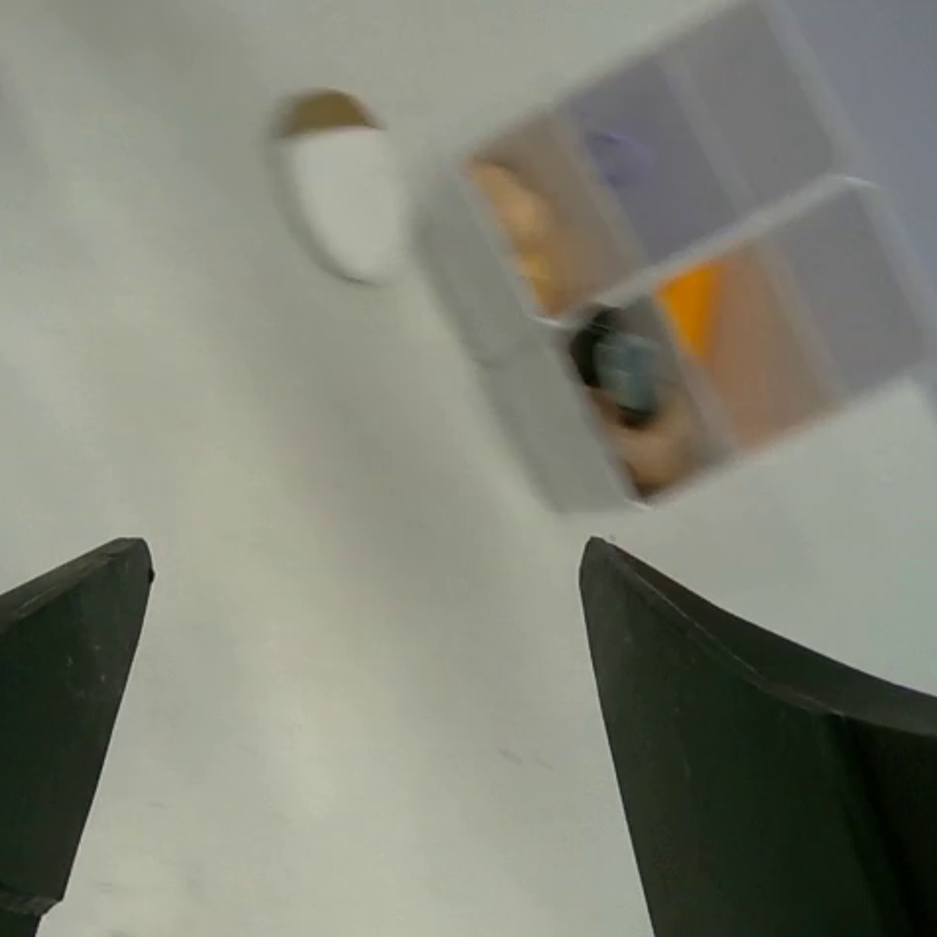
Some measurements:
between the tan sponge at (520, 205) and the black tube at (617, 363), the one closer to the fingertips is the black tube.
The vertical direction in the picture that takes the tan sponge at (520, 205) to the box at (554, 436) is down.
The sideways direction that takes the gripper toward the box at (554, 436) is right.
